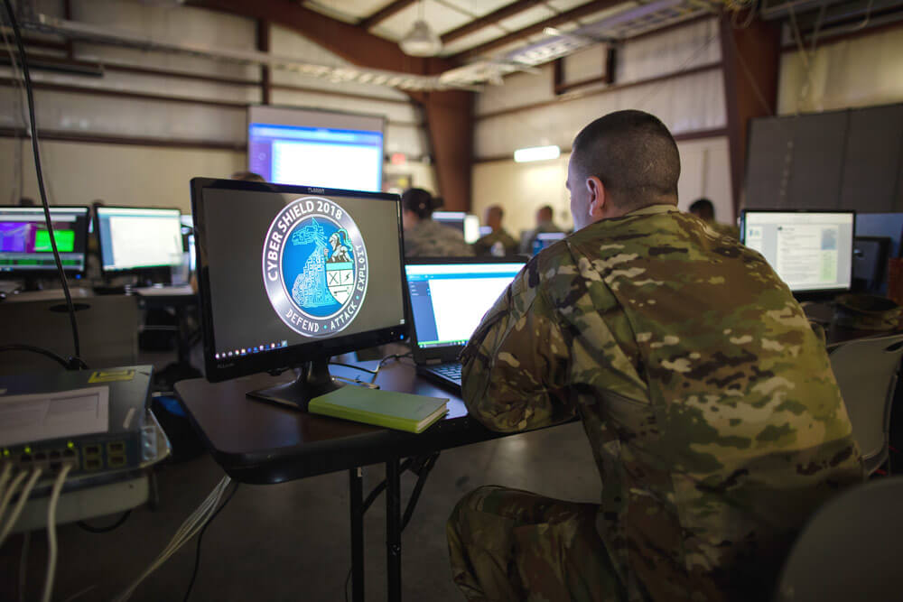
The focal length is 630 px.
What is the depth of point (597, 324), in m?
1.038
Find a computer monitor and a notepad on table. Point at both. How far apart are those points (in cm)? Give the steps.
Computer monitor: pixel (294, 279), depth ≈ 125.9 cm
Notepad on table: pixel (380, 407), depth ≈ 119.7 cm
Difference across the image ≈ 30.3 cm
Depth difference = 125.9 − 119.7 = 6.2 cm
Distance = √(difference across the image² + depth difference²) = √(30.3² + 6.2²) = 30.9 cm
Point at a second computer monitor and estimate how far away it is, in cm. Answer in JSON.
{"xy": [805, 246], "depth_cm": 261.1}
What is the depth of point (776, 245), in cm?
256.3
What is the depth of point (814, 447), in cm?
99.9
